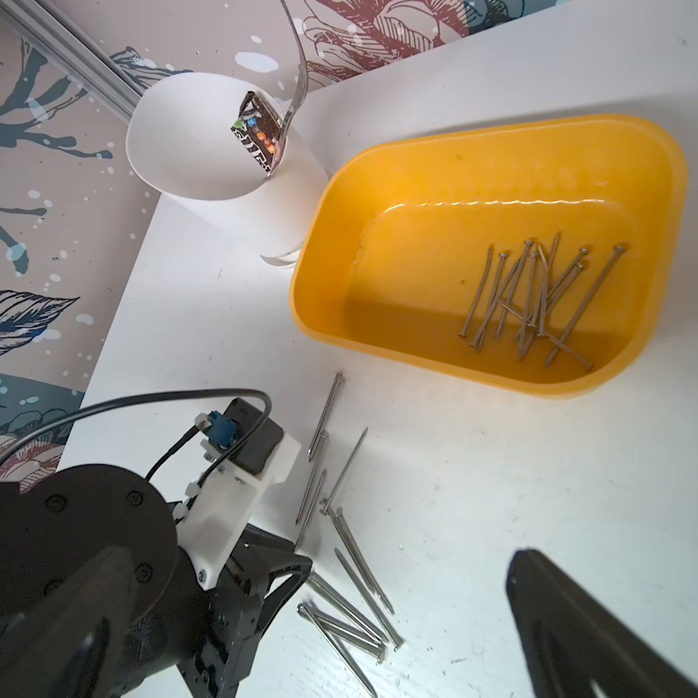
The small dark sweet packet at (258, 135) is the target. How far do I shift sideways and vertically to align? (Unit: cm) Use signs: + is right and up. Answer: -6.0, 8.7
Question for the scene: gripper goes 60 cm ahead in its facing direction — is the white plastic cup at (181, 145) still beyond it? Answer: no
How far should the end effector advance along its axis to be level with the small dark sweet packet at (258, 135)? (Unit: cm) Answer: 35.4
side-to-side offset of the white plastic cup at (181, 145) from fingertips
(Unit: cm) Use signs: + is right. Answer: -13.2
